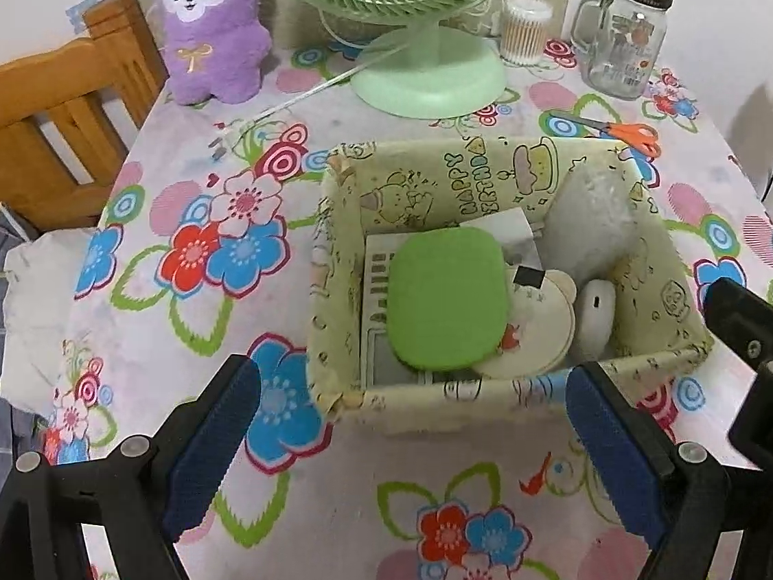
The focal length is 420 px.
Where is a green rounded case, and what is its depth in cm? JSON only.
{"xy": [445, 296], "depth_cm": 24.9}
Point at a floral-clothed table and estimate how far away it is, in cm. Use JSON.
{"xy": [349, 554], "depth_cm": 20.5}
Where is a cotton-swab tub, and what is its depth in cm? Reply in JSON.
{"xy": [525, 29], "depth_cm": 43.2}
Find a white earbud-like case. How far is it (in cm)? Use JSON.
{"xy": [595, 314], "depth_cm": 23.7}
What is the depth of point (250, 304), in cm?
30.1
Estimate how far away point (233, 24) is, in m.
0.38
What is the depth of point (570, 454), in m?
0.24
